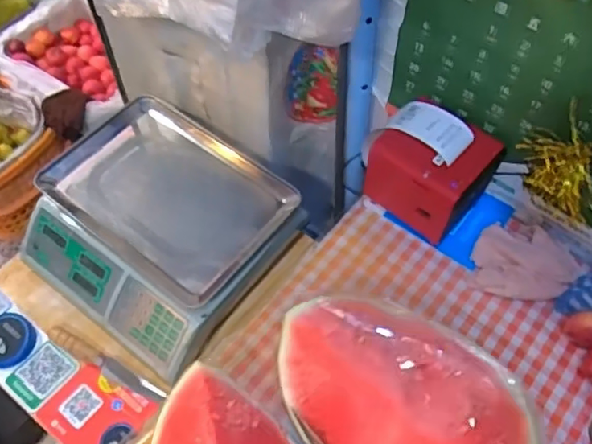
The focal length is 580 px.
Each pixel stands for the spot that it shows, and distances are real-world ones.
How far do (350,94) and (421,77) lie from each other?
0.10 metres

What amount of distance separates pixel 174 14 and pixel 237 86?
229mm

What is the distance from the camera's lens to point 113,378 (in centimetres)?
82.1

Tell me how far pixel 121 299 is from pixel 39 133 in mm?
534

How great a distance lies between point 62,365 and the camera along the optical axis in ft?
2.74

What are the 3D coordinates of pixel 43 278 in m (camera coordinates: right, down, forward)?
(-0.384, 0.086, 0.881)

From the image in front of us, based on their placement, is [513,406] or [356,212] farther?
[356,212]

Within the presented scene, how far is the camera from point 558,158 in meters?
0.63

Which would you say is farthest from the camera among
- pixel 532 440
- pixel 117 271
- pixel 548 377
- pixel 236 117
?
pixel 236 117

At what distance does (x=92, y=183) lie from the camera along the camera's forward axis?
85.2 cm

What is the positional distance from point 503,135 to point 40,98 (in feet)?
3.12

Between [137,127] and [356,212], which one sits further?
[137,127]

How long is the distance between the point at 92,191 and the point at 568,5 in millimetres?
654

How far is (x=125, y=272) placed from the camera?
0.81 m

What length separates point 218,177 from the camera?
2.846 feet

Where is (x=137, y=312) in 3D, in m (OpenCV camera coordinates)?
(-0.220, 0.126, 0.802)

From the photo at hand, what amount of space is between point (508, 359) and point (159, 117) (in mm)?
610

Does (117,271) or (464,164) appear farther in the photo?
(117,271)

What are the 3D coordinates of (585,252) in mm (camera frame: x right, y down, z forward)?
(363, 39, 725)

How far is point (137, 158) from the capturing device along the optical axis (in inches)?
34.44

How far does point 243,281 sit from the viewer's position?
80.8 cm

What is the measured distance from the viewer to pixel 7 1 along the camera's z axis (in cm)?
150.6

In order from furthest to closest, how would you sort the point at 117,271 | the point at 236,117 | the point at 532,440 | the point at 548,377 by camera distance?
1. the point at 236,117
2. the point at 117,271
3. the point at 548,377
4. the point at 532,440
